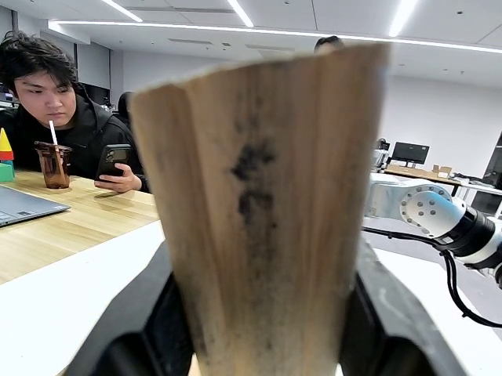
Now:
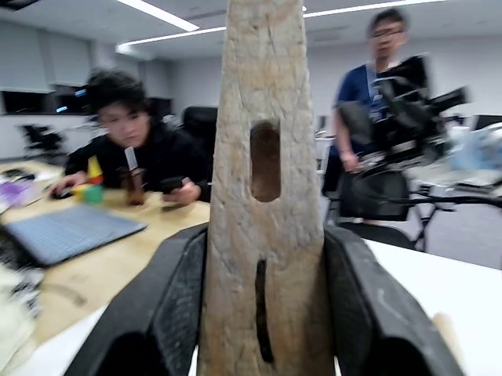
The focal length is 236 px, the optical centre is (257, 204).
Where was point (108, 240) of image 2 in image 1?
[17, 220]
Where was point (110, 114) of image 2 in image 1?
[34, 85]
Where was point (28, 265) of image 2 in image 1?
out of view
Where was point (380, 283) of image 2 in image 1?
on the gripper
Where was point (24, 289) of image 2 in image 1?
out of view
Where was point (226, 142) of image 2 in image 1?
moved
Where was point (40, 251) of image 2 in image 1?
out of view
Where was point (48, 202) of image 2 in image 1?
out of view
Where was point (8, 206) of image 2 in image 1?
out of view
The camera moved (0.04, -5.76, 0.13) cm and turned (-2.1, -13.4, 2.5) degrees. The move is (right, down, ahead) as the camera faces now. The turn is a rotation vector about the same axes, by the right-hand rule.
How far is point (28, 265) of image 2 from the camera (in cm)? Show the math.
Match in image 1: out of view, so can't triangulate
Depth ≈ 47.2 cm
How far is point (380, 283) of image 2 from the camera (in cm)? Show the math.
Match in image 1: it moves with the camera, so can't triangulate
Depth ≈ 5.9 cm
